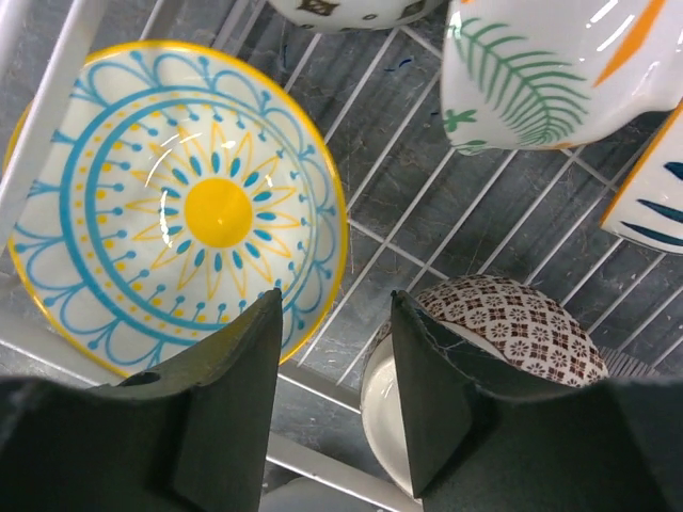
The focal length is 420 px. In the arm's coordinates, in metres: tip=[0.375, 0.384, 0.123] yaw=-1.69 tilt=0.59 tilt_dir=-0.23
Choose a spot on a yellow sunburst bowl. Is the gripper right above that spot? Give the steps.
Yellow sunburst bowl: pixel (186, 196)
Going straight down, the gripper lands at: (336, 304)
Offset right in the picture ≈ -0.063 m
Offset up in the picture ≈ 0.032 m
Picture right, in the arm's axes = (cos(yaw), sin(yaw)) = (cos(-1.69), sin(-1.69)) = (-0.119, -0.993)
Picture up, in the arm's axes = (-sin(yaw), cos(yaw)) = (0.993, -0.119)
Move = offset right × picture right + offset up × picture up = -0.063 × (-0.119, -0.993) + 0.032 × (0.993, -0.119) = (0.039, 0.059) m
New position = tip + move = (0.375, 0.384) + (0.039, 0.059) = (0.414, 0.443) m
Length of the move = √(0.039² + 0.059²) = 0.071 m
Lined up (within 0.02 m)? 0.071 ≥ 0.02, so no
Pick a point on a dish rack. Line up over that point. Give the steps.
Dish rack: pixel (636, 282)
Going straight down, the gripper lands at: (336, 304)
Offset right in the picture ≈ 0.210 m
Offset up in the picture ≈ -0.039 m (measured parallel to the ground, though from here the point appears above the landing spot)
Picture right, in the arm's axes = (cos(yaw), sin(yaw)) = (cos(-1.69), sin(-1.69)) = (-0.119, -0.993)
Picture up, in the arm's axes = (-sin(yaw), cos(yaw)) = (0.993, -0.119)
Move = offset right × picture right + offset up × picture up = 0.210 × (-0.119, -0.993) + (-0.039) × (0.993, -0.119) = (-0.064, -0.204) m
New position = tip + move = (0.375, 0.384) + (-0.064, -0.204) = (0.311, 0.180) m
Length of the move = √((-0.064)² + (-0.204)²) = 0.214 m
Lined up already (within 0.02 m)? 0.214 ≥ 0.02, so no
